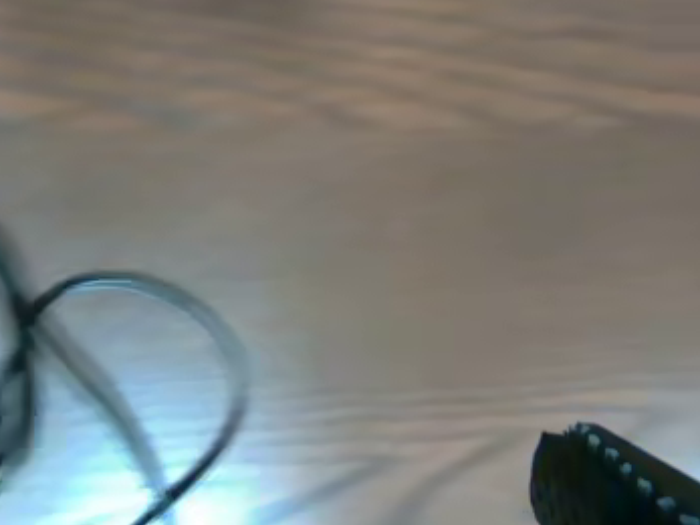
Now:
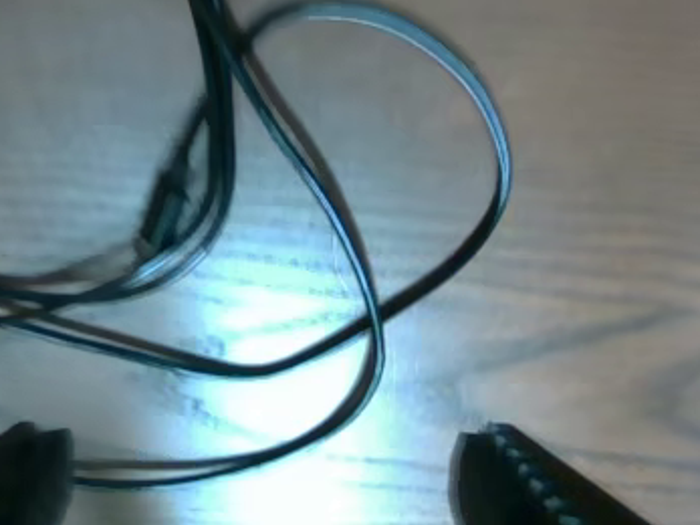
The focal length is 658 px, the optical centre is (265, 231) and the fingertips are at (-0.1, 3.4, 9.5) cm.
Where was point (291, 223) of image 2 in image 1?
[89, 437]
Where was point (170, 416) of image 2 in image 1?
out of view
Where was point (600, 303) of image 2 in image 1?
[332, 464]
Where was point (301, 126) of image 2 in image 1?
[91, 361]
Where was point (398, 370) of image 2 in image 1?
out of view
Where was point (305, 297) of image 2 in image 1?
[109, 495]
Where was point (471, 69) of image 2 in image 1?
[206, 311]
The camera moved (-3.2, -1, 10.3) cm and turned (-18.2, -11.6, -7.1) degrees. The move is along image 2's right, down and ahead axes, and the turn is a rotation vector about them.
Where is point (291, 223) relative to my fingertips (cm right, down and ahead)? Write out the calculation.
Same point in image 1: (89, 437)
Lens distortion: small
Corrected for the turn = (89, 437) rotated by (18.2, 11.6, 7.1) degrees = (222, 205)
Parallax in x = 222 - 291 = -69 px
Pixels from centre = 222 - 265 = -43 px
Depth = (focal length * move right - pixels from centre * move ahead) / parallax = (658 * (-3.2) - (-43) * 10.3) / (-69) = (-2105.6 - (-442.9)) / (-69) = -1662.7 / (-69) = 24.1 cm
Right of the camera = (x - centre x) * depth / focal length = (291 - 265) * 24.1 / 658 = 1.0 cm
Down from the camera = (y - centre y) * depth / focal length = (223 - 231) * 24.1 / 658 = -0.3 cm
Offset = (right, down, depth) - fingertips = (1.0, -0.3, 24.1) - (-0.1, 3.4, 9.5) = (1.1, -3.7, 14.6) cm
Between the fingers? no
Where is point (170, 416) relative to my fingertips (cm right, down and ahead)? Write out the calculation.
Same point in image 1: out of view, so can't triangulate
Estimated depth: about 27.1 cm
Right of the camera = (x - centre x) * depth / focal length = (170 - 265) * 27.1 / 658 = -3.9 cm
Down from the camera = (y - centre y) * depth / focal length = (416 - 231) * 27.1 / 658 = 7.6 cm
Offset = (right, down, depth) - fingertips = (-3.9, 7.6, 27.1) - (-0.1, 3.4, 9.5) = (-3.8, 4.2, 17.6) cm
Between the fingers? no
